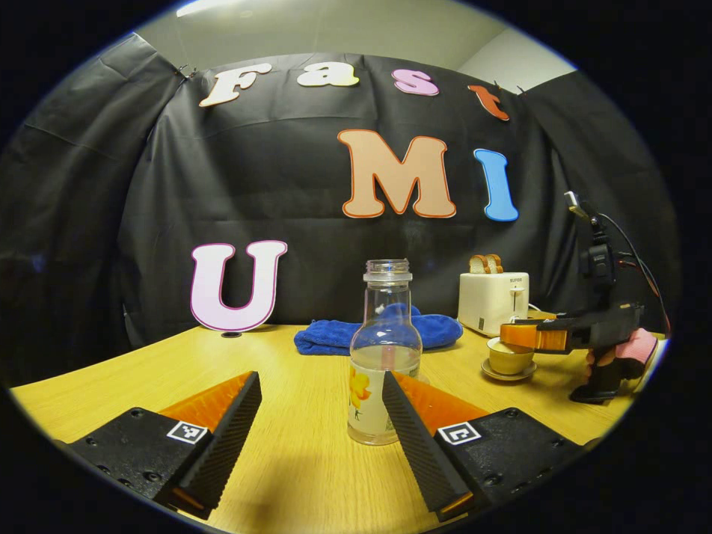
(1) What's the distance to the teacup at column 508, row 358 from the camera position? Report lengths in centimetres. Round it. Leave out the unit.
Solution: 24
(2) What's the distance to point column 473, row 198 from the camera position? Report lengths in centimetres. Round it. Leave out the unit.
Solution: 67
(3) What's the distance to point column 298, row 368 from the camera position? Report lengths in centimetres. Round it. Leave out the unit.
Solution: 35
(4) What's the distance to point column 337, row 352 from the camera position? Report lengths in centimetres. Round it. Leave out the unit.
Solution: 41
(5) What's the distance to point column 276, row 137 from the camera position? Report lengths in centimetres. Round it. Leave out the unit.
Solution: 60
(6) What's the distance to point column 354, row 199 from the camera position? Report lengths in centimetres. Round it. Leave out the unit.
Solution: 63
